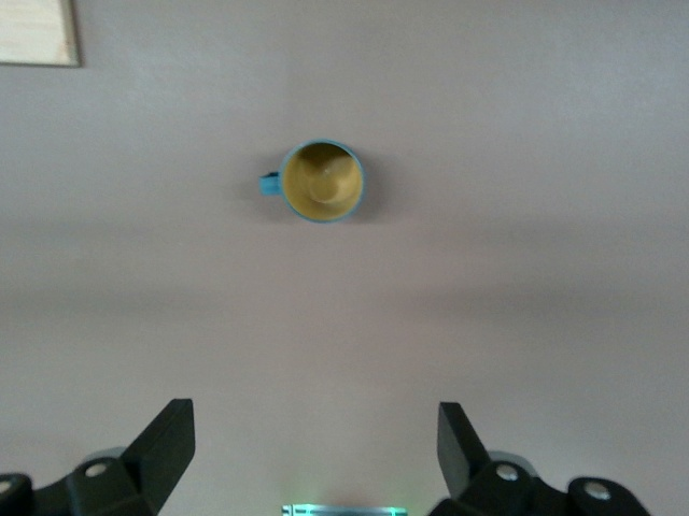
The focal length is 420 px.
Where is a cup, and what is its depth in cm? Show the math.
Pixel: (320, 181)
Edges: (290, 153), (345, 217)
Apparent span = sqrt((345 - 290)^2 + (217 - 153)^2) = 84 px
Physical span: about 9.2 cm
Distance = focal length * physical span / apparent span = 420 * 9.2 / 84 = 46.0 cm
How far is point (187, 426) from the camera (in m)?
0.144
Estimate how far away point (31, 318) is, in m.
0.553
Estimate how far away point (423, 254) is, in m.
0.523
